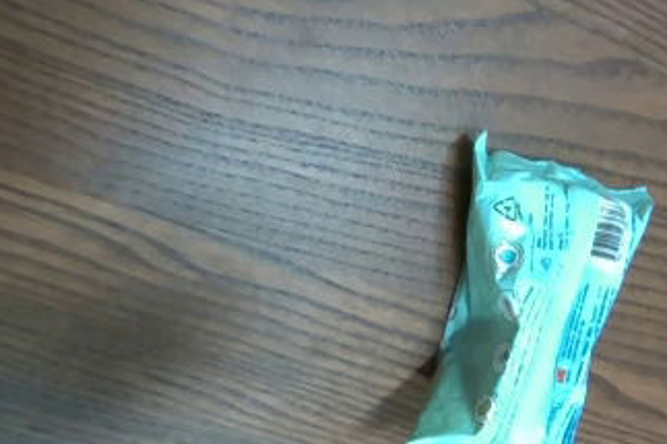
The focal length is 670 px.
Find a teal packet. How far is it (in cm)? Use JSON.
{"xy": [558, 226], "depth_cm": 24.1}
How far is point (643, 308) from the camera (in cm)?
29.2
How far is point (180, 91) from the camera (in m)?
0.23
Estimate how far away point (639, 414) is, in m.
0.30
